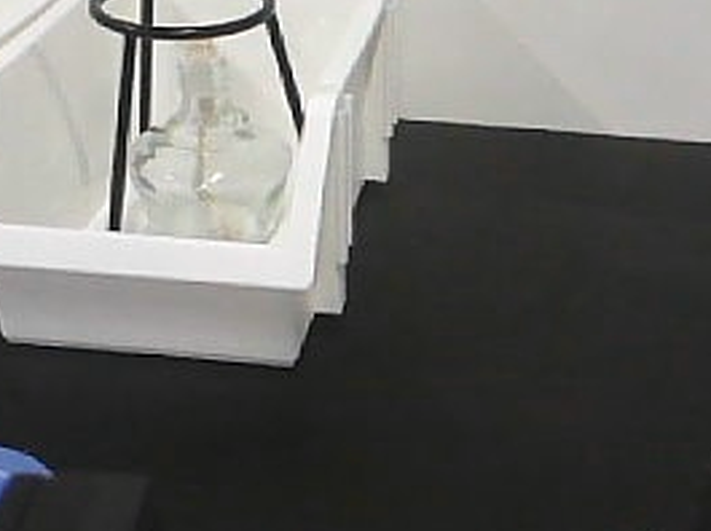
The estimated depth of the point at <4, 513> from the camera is 4 inches.
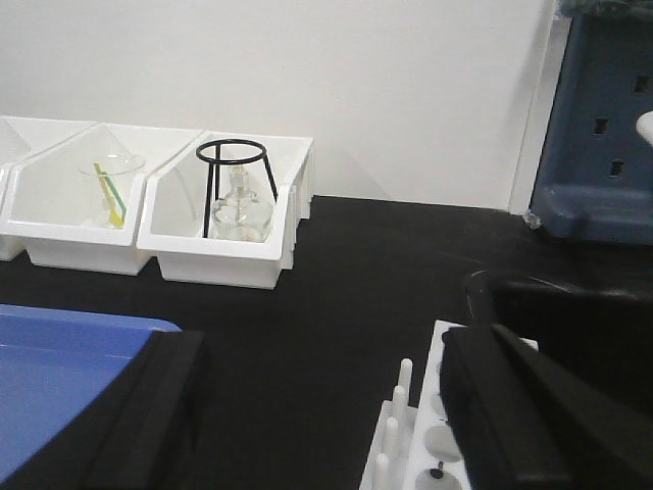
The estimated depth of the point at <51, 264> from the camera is 23 inches.
